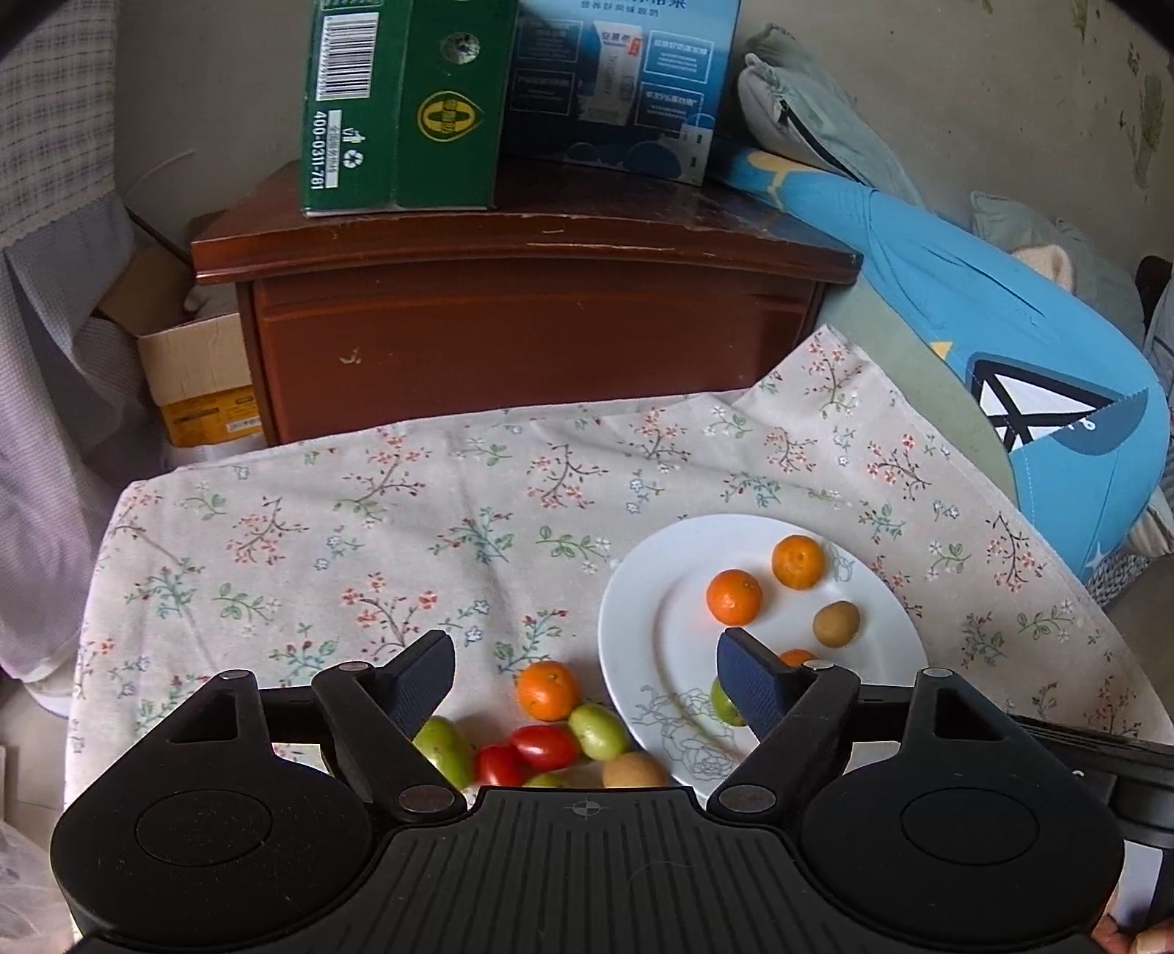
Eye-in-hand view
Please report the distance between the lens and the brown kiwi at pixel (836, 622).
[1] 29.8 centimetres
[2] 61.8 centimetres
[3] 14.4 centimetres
[1] 29.8 centimetres

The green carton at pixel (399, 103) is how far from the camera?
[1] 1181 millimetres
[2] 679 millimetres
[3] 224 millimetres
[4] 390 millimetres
[3] 224 millimetres

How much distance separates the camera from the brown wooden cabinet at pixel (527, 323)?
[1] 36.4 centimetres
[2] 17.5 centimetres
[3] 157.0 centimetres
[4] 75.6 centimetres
[1] 36.4 centimetres

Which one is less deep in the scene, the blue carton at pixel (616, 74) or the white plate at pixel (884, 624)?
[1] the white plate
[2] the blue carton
[1] the white plate

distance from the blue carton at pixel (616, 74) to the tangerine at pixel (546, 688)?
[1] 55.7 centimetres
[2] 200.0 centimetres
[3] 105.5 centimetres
[1] 55.7 centimetres

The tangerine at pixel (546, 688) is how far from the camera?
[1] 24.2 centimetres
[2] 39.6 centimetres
[1] 24.2 centimetres

